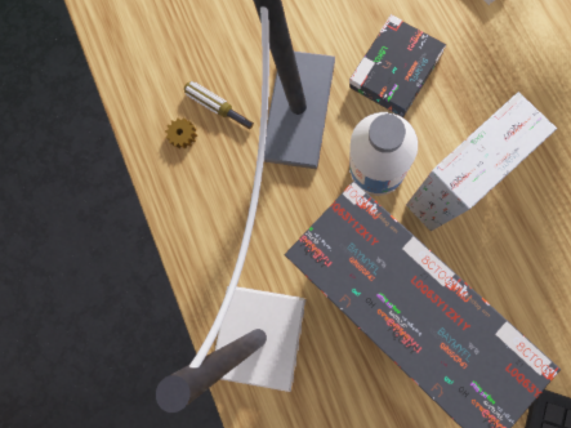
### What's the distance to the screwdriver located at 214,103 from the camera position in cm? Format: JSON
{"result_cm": 54.2}

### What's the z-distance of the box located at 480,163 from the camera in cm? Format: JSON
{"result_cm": 34.7}

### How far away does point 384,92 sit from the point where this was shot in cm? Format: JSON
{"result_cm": 51.0}

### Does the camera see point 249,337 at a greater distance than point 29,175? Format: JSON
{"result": false}

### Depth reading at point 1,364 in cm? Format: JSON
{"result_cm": 147.7}

